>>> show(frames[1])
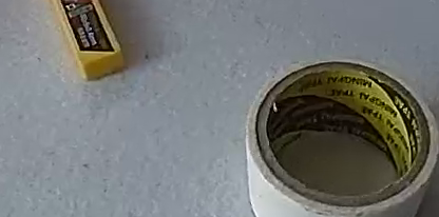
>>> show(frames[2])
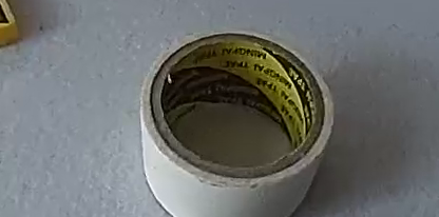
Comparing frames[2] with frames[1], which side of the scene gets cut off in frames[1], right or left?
right
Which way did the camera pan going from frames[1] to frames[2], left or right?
right
